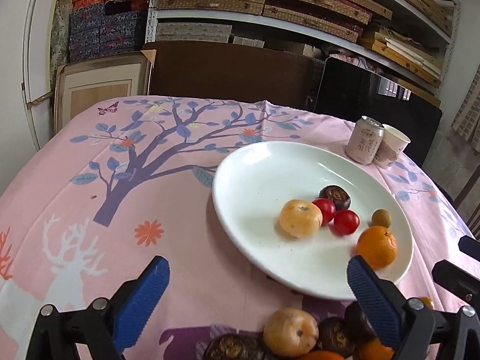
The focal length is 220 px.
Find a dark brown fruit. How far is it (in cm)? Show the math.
Pixel: (336, 197)
Edge pixels: (323, 188), (349, 206)
Size in pixels = sqrt((349 - 323)^2 + (206 - 188)^2) = 32 px
Actual size: about 4.0 cm
Distance from the camera = focal length * actual size / size in pixels = 220 * 4.0 / 32 = 27.5 cm
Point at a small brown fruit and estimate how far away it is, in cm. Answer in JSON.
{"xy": [380, 217], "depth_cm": 25.3}
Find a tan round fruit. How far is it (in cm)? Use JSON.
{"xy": [300, 217], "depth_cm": 20.7}
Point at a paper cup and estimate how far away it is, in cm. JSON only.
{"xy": [392, 144], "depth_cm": 38.4}
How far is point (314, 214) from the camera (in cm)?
21.1
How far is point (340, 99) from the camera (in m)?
1.005
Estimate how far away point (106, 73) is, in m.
0.784
